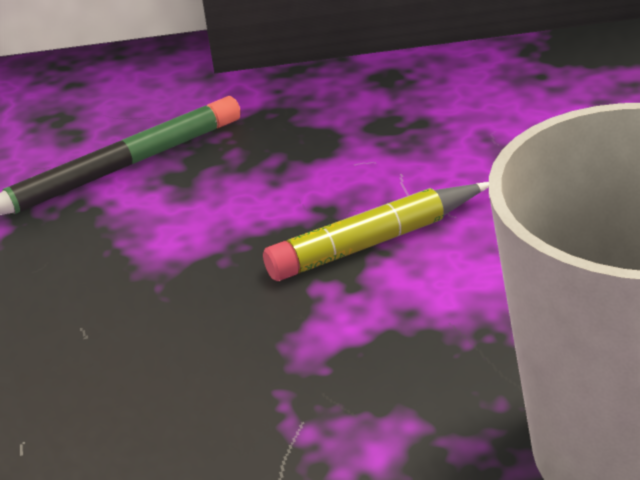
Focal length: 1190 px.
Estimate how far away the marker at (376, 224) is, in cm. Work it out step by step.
Actual size ≈ 1.2 cm
Endpoints: (371, 209), (383, 241)
Size in the image = √((383 − 371)² + (241 − 209)²) = 34 px
Depth = focal length × actual size ÷ size in the image = 1190 × 1.2 ÷ 34 = 42.0 cm
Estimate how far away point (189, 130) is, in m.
0.481
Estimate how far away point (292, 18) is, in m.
0.522
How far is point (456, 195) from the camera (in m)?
0.422
